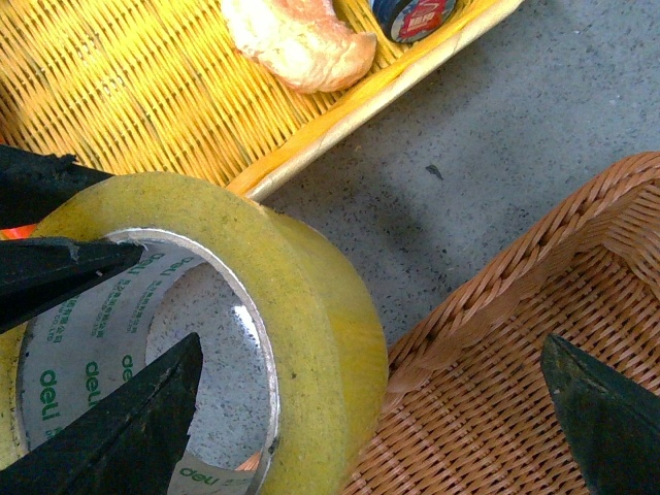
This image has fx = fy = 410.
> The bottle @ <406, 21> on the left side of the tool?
no
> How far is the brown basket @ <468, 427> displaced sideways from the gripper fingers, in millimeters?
70 millimeters to the right.
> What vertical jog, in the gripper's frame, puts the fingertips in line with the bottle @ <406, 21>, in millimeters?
You'd move 68 millimeters up.
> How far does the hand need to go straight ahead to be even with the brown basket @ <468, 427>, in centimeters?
7.5 centimeters in the pointing direction.
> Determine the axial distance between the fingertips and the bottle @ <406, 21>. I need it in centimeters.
About 18.5 centimeters.
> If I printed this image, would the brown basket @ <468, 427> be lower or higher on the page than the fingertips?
The brown basket @ <468, 427> is lower in the image.
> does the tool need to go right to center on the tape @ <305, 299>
no
